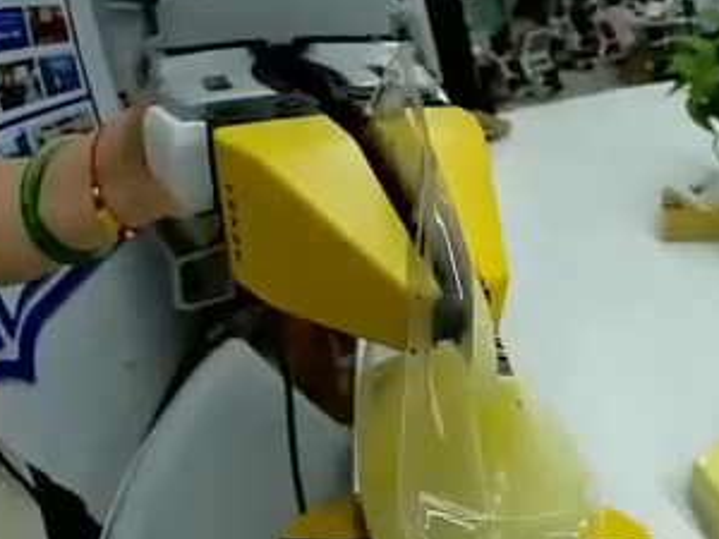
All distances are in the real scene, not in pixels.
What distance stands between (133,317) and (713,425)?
7.124ft

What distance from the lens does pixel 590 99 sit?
1627 mm

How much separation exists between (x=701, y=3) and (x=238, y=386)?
602.8 centimetres

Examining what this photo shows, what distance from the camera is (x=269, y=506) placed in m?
0.406

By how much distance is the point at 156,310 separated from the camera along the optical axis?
89.27 inches

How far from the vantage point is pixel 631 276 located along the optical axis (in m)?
0.595

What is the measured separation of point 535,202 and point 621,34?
517.2 cm

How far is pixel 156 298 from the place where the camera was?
2.285 metres

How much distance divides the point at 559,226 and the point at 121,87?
91.31 inches

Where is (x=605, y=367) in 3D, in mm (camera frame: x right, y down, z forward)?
(250, 103, 473)

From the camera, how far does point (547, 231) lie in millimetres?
796

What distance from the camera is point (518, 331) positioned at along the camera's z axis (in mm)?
584

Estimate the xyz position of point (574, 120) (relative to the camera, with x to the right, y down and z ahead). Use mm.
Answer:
(638, -461, 1398)

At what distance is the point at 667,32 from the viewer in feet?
14.372

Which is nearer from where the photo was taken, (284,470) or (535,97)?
(284,470)

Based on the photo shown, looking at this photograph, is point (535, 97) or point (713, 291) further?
point (535, 97)

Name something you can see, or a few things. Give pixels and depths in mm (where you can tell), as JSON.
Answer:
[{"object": "green bangle", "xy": [32, 214]}, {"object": "clear plastic bag", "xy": [463, 521]}, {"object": "small yellow-brown box", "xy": [705, 212], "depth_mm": 577}]

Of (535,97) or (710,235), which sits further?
(535,97)
